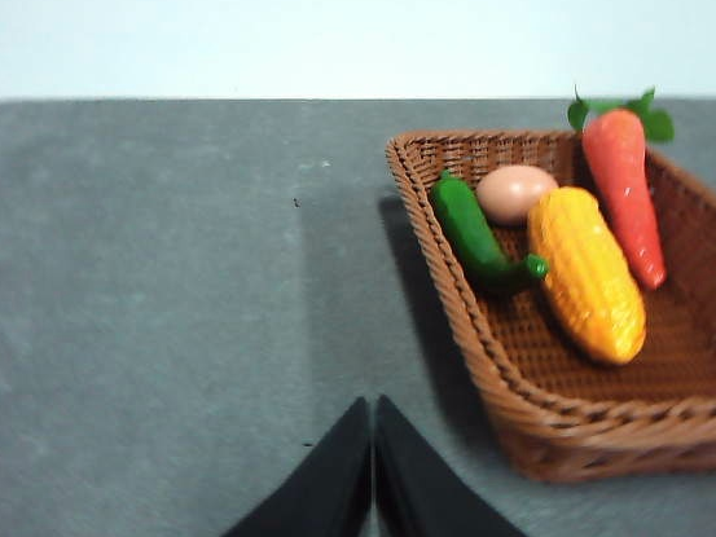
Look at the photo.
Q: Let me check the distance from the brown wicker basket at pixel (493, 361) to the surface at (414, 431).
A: about 0.130 meters
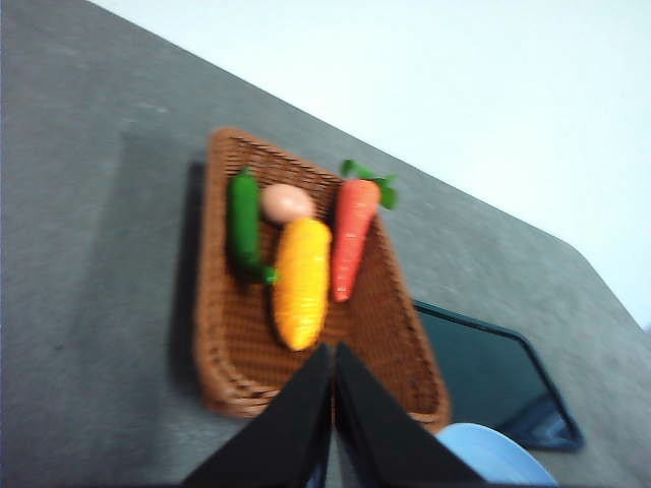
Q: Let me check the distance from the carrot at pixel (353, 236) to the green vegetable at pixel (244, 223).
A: about 0.114 meters
